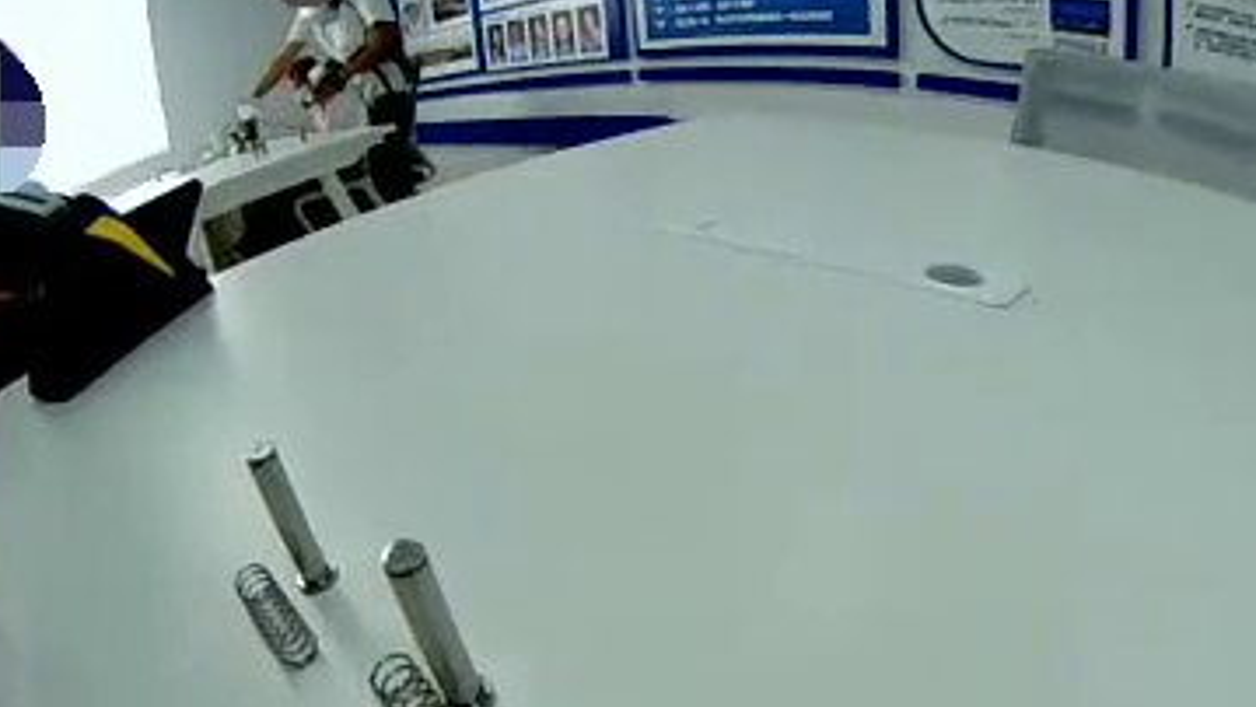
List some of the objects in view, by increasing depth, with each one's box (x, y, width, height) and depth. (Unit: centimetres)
metal spring: [234, 564, 84, 104], 22.3 cm
metal pin: [245, 441, 91, 154], 23.9 cm

